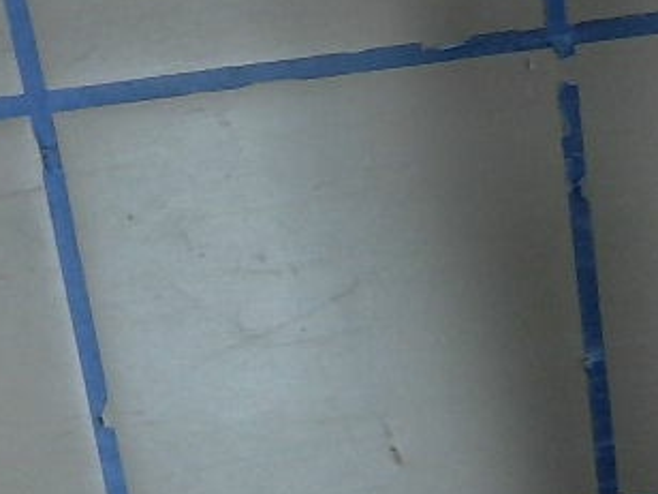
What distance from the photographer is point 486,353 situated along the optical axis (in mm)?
484

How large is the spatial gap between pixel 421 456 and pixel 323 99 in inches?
7.25

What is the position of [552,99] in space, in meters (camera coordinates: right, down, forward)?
(0.103, -0.068, 0.452)

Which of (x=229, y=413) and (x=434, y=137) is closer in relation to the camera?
(x=434, y=137)

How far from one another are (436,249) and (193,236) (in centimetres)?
11.5

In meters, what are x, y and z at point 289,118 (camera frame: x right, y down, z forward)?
(-0.018, -0.059, 0.457)

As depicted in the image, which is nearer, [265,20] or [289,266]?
[265,20]

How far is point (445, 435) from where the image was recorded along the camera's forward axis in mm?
496

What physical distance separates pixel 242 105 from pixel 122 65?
0.186ft

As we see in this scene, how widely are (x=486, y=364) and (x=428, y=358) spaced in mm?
29

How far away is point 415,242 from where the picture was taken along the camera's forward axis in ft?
1.544

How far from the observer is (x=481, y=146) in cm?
45.8

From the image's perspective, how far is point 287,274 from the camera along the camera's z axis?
0.476 metres

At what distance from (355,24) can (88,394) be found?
22.0 centimetres

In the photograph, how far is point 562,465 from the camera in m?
0.498

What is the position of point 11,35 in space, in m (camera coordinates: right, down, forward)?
(-0.143, -0.096, 0.449)

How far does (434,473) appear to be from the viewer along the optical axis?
1.644 feet

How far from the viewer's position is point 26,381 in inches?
19.40

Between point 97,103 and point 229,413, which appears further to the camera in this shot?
point 229,413

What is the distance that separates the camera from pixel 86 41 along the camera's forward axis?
449mm

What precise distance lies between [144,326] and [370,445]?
0.126 metres
